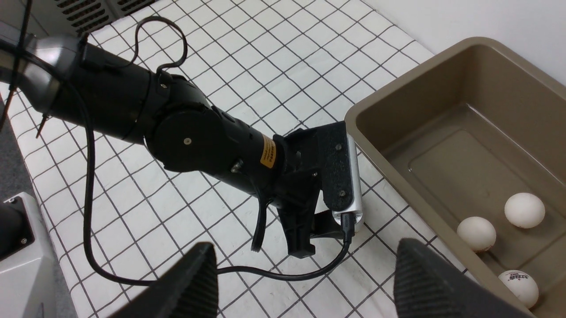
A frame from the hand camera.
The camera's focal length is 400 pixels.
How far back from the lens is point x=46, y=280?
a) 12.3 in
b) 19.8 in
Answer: b
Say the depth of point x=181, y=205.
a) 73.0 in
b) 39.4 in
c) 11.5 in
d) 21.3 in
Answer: d
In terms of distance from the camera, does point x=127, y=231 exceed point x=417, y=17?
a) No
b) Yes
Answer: a
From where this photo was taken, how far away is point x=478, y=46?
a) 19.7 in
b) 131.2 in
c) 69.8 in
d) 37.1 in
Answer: a
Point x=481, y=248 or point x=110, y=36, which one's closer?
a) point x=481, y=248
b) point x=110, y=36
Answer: a
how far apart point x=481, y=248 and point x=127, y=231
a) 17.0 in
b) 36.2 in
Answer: a
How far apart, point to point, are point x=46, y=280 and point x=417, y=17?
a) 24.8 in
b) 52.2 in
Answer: a
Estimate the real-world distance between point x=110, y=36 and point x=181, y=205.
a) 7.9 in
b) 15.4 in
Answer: b
